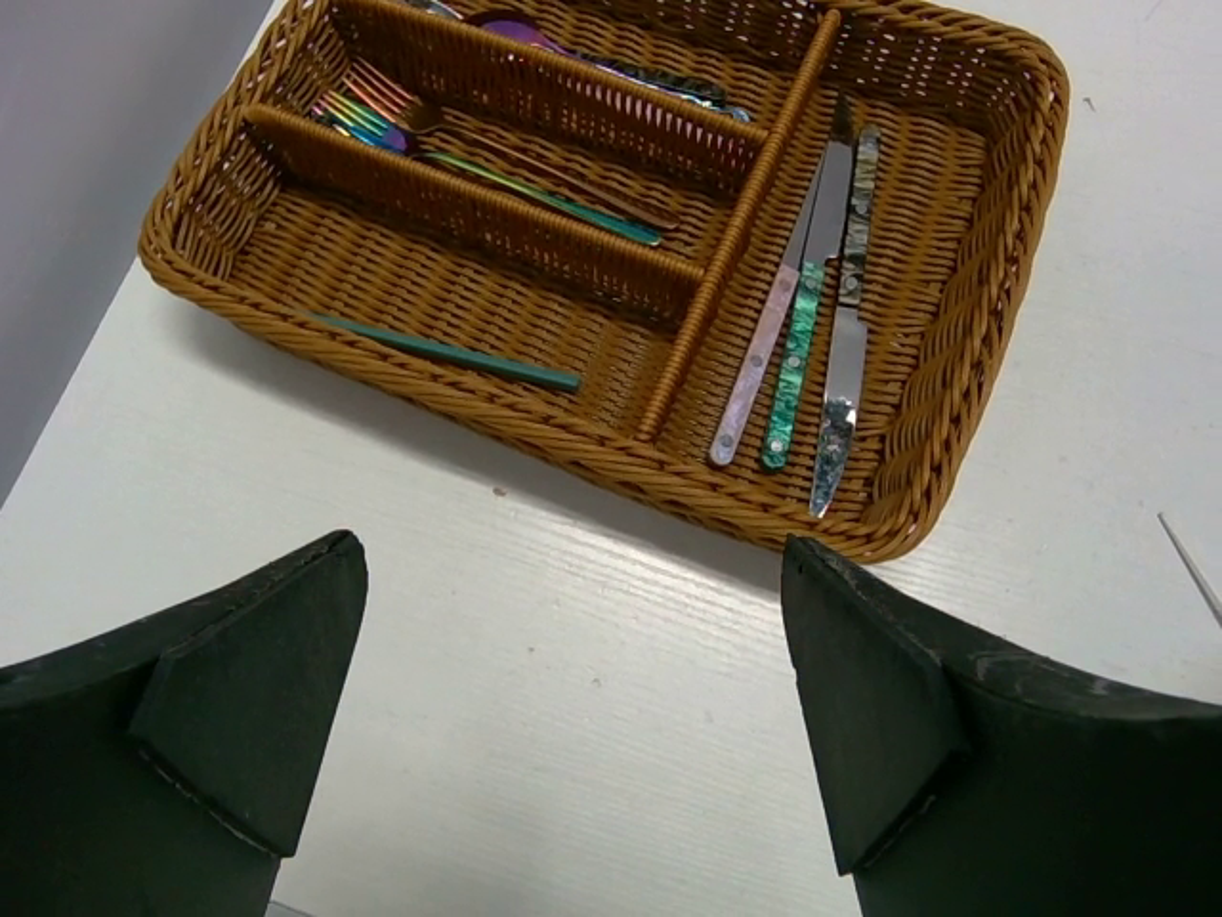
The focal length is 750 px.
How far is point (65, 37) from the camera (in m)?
0.405
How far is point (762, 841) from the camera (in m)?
0.330
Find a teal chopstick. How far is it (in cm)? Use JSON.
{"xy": [510, 371], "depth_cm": 38.4}
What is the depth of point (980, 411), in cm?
32.0
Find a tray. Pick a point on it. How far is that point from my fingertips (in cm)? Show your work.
Where the fingertips would meet: at (569, 550), depth ≈ 14.9 cm
Tray: at (277, 220), depth ≈ 41.9 cm
Ahead = object depth - fingertip depth = 41.9 - 14.9 = 27.0 cm
Right of the fingertips ≈ -17.4 cm
Down from the fingertips ≈ -15.4 cm
Total distance = √(ahead² + right² + down²) = √(27.0² + (-17.4)² + (-15.4)²) = 35.6 cm
